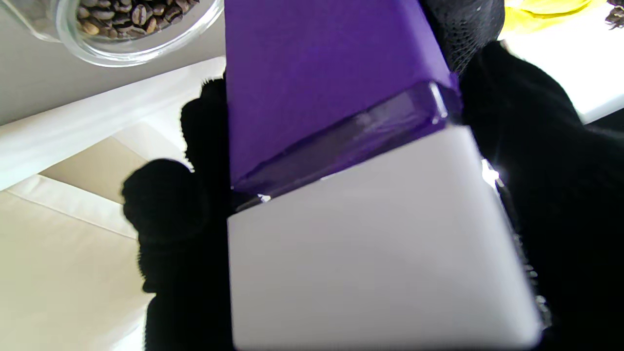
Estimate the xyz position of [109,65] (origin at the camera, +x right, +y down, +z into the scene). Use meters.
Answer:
(-0.113, -0.058, 0.142)

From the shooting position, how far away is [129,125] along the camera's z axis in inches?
15.21

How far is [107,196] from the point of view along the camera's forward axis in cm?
34.5

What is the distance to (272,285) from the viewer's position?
6.3 centimetres

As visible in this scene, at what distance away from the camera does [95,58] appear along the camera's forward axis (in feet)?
0.433

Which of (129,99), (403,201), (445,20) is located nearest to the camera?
(403,201)

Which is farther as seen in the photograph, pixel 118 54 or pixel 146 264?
pixel 118 54

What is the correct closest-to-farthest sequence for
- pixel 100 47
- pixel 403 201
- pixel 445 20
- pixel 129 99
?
pixel 403 201 → pixel 445 20 → pixel 100 47 → pixel 129 99

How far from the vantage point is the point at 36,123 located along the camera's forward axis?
31.2 cm

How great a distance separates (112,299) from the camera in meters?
0.292

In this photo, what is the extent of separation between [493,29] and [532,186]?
0.083 metres

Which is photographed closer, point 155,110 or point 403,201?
point 403,201

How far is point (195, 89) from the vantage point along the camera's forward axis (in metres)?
0.486

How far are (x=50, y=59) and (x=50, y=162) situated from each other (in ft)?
0.379

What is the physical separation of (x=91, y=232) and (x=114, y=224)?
0.025 m

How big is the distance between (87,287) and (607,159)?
40.7 cm

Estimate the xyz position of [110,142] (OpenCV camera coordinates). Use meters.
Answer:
(-0.289, -0.042, 0.368)

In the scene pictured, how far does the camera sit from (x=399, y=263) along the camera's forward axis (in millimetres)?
53

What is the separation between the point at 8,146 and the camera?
0.289 m

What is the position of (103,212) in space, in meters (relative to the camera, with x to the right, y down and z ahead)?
(-0.271, 0.050, 0.333)

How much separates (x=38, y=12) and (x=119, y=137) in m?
0.315

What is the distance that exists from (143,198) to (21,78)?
0.343 m

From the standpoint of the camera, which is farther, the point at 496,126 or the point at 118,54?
the point at 118,54
